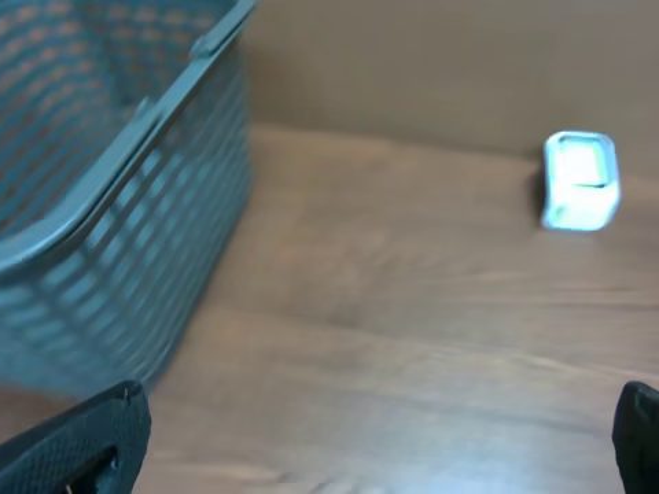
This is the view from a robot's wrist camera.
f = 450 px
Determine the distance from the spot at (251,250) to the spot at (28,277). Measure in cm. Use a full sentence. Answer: The actual distance between the spot at (251,250) and the spot at (28,277) is close to 34.1 cm.
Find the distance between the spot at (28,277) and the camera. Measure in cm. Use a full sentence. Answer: The spot at (28,277) is at a depth of 27.2 cm.
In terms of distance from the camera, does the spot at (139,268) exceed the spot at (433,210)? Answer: Nope
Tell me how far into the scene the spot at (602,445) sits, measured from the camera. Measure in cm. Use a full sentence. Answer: From the lens, the spot at (602,445) is about 42.1 cm away.
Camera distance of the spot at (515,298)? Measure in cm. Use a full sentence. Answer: The z-distance from the camera to the spot at (515,298) is 53.9 cm.
